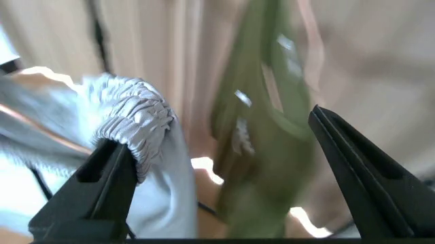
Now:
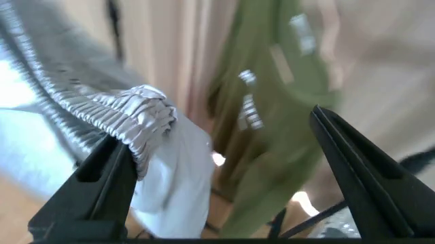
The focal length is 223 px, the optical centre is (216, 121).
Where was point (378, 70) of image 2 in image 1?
[374, 86]
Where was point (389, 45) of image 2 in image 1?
[383, 60]
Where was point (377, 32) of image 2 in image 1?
[370, 48]
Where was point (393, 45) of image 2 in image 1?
[388, 61]
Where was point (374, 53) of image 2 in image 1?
[369, 69]
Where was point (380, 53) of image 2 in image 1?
[375, 68]
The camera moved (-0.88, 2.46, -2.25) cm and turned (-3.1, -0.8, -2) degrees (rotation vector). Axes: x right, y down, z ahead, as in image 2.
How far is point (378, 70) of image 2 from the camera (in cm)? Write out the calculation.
Match in image 1: (374, 86)
Lens distortion: small
With the camera's turn undone = (374, 86) rotated by (3.1, 0.8, 2) degrees = (382, 79)
Parallax in y = 79 - 70 = 9 px, too small to triangulate
Estimated depth ≈ 54.9 cm
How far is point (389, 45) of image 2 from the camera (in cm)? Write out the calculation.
Match in image 1: (383, 60)
Lens distortion: small
With the camera's turn undone = (383, 60) rotated by (3.1, 0.8, 2) degrees = (393, 52)
Parallax in y = 52 - 45 = 7 px, too small to triangulate
Estimated depth ≈ 49.6 cm
